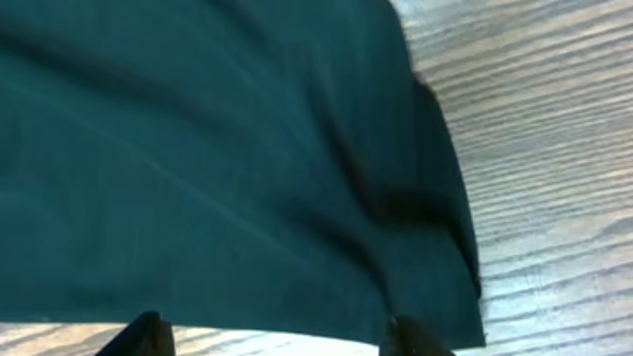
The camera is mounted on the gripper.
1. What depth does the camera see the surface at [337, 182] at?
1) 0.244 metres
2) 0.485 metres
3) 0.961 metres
1
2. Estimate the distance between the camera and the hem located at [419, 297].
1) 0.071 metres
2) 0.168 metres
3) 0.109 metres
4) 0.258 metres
4
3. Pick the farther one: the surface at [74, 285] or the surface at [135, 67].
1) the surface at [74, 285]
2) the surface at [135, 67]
1
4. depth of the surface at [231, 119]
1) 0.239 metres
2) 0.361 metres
1
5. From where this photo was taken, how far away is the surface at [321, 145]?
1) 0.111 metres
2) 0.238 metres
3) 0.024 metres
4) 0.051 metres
2
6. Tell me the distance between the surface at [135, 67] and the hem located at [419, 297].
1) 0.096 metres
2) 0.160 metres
2
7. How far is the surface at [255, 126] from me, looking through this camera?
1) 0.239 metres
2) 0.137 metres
1
